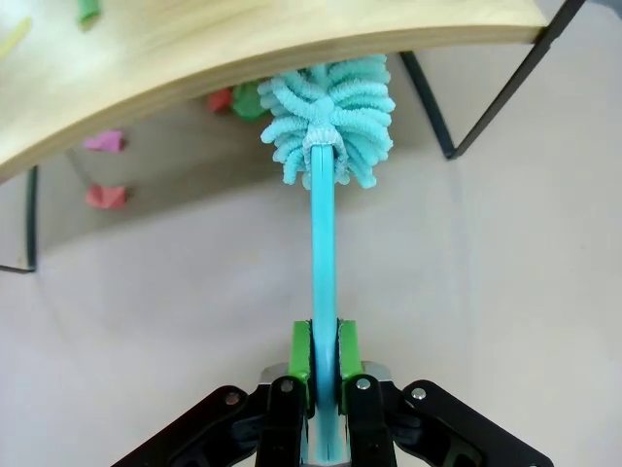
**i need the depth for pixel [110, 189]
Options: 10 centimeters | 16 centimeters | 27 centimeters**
27 centimeters

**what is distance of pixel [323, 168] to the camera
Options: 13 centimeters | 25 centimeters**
13 centimeters

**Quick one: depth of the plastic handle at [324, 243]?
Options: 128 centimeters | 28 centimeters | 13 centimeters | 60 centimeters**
13 centimeters

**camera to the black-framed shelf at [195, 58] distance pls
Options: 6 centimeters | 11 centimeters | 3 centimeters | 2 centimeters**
11 centimeters

